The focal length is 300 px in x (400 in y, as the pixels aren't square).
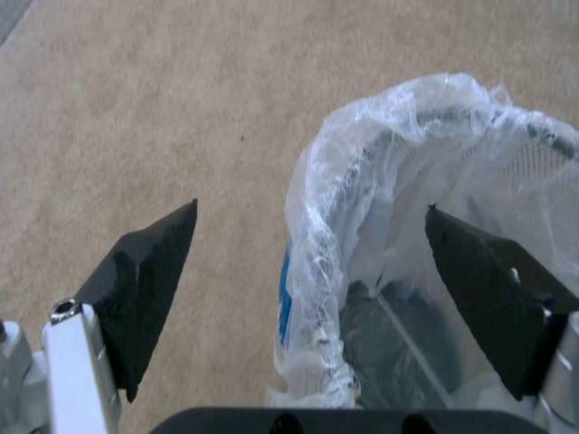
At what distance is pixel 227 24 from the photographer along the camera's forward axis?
0.64 m

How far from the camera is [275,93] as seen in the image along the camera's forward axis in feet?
1.88

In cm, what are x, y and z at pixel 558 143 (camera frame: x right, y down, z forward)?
(19.5, -4.2, 20.7)

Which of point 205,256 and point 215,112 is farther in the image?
point 215,112

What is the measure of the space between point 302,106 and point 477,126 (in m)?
0.38

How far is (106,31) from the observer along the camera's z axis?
651 mm

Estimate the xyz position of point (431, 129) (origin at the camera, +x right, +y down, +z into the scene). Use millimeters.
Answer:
(108, -51, 216)

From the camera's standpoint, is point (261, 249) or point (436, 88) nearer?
point (436, 88)

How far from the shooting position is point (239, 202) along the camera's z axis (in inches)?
19.68

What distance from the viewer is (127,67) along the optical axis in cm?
61.2

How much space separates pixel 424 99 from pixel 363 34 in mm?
469

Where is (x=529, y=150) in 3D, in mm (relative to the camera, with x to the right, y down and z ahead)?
(183, -39, 217)

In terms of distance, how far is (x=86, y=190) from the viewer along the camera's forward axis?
0.52 m

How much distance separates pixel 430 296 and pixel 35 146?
2.338ft

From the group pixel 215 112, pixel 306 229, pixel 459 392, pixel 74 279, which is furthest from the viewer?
pixel 215 112

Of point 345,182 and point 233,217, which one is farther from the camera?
point 233,217

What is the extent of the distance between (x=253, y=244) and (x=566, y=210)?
1.221 ft

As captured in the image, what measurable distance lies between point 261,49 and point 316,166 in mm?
478

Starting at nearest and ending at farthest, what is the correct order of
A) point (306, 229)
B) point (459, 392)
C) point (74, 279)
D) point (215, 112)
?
point (306, 229) < point (459, 392) < point (74, 279) < point (215, 112)

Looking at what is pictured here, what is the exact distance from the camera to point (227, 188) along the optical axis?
510mm

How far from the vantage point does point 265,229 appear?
1.583 ft

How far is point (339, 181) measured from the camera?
202mm

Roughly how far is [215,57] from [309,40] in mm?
199
